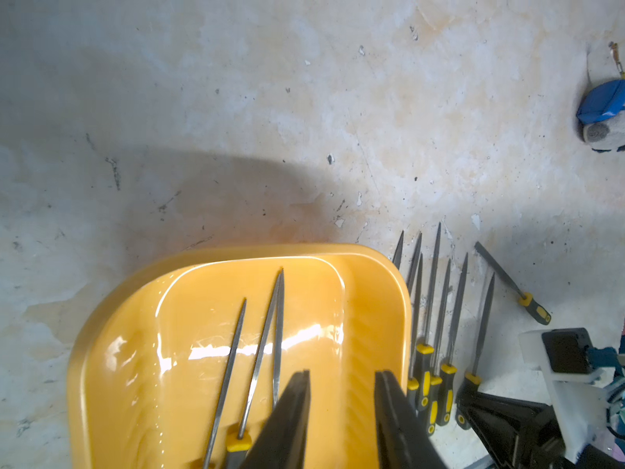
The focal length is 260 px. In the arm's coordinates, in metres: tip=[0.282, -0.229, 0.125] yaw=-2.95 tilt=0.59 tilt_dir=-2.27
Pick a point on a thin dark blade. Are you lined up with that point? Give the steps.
Thin dark blade: pixel (482, 251)
Going straight down, the gripper lands at: (349, 383)
Gap right in the image ≈ 0.223 m
Gap up in the image ≈ 0.011 m
Image right, in the arm's axes = (cos(yaw), sin(yaw)) = (cos(-2.95), sin(-2.95)) = (-0.982, -0.190)
Image up, in the arm's axes = (-sin(yaw), cos(yaw)) = (0.190, -0.982)
Move = gap right × image right + gap up × image up = 0.223 × (-0.982, -0.190) + 0.011 × (0.190, -0.982) = (-0.217, -0.053) m
Target = tip + move = (0.282, -0.229) + (-0.217, -0.053) = (0.065, -0.282) m
Length of the move = √((-0.217)² + (-0.053)²) = 0.223 m
Lined up (within 0.02 m)? 0.223 ≥ 0.02, so no
